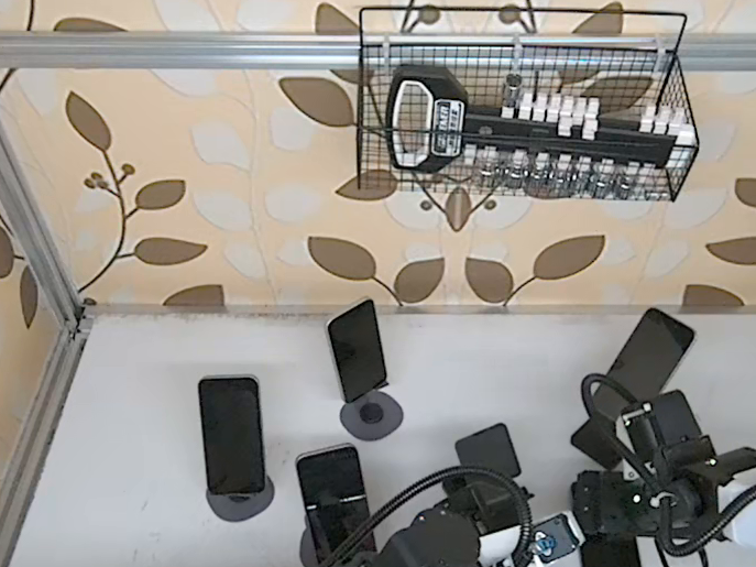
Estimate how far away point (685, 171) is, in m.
0.869
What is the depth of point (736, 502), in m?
0.624
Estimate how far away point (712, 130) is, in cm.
103.4
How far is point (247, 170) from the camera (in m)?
1.083
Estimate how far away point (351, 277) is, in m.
1.236
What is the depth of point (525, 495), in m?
0.954
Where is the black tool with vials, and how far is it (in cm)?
(430, 120), 85.7 cm
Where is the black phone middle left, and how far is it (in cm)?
(333, 489), 88.9 cm
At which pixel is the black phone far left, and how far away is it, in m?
(232, 423), 0.953 m
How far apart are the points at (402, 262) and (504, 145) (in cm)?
34.8
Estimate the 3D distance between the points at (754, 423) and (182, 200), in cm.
84.0
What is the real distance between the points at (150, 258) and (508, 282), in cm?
53.9
